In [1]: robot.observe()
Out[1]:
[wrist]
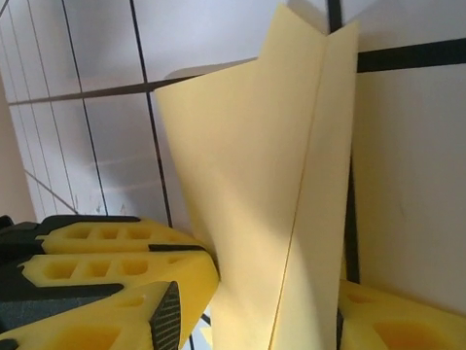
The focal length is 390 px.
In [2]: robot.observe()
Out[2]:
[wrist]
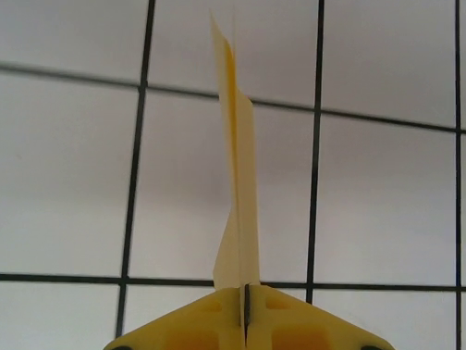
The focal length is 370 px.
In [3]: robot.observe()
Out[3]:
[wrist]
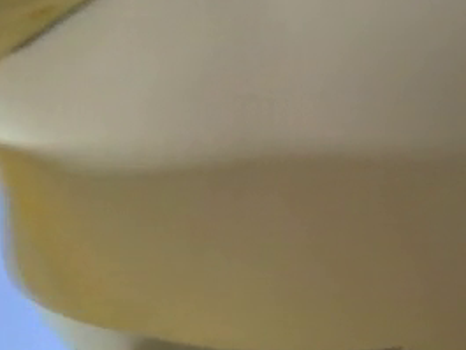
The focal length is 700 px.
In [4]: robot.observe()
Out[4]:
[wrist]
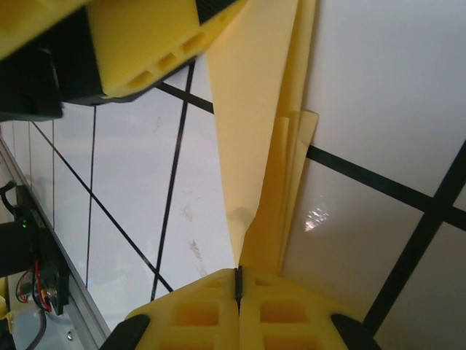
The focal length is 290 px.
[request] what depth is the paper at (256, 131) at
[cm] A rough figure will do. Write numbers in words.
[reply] Ten centimetres.
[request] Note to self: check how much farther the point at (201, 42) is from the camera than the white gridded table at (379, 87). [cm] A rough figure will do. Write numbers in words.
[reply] Three centimetres.
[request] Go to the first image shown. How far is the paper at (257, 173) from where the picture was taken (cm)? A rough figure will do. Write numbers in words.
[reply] Eleven centimetres.
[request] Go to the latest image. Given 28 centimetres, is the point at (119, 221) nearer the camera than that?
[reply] Yes.
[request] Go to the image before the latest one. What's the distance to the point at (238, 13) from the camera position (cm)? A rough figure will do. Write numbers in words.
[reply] Twelve centimetres.
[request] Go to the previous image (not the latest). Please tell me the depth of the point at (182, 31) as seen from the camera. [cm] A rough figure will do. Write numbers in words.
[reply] Twelve centimetres.
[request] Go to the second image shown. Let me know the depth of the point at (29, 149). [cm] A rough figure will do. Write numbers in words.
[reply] Eighteen centimetres.
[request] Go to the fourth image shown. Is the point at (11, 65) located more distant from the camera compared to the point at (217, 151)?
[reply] No.
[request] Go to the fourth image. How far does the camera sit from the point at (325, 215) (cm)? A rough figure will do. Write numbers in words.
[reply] Nine centimetres.
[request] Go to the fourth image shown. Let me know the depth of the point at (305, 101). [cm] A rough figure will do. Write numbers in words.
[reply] Nine centimetres.
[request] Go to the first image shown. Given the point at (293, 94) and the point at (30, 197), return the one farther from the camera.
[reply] The point at (30, 197).
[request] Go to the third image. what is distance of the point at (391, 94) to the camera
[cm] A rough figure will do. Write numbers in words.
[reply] Twelve centimetres.
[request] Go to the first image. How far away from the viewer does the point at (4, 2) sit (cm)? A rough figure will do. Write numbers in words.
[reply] Thirty-nine centimetres.
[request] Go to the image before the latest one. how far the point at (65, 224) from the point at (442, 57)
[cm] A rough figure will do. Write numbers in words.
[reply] Seven centimetres.
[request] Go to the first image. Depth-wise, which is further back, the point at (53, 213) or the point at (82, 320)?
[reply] The point at (53, 213).
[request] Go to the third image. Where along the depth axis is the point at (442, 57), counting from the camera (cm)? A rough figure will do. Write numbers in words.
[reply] Twelve centimetres.
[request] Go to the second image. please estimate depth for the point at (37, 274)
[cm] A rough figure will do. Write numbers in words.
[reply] Seventeen centimetres.
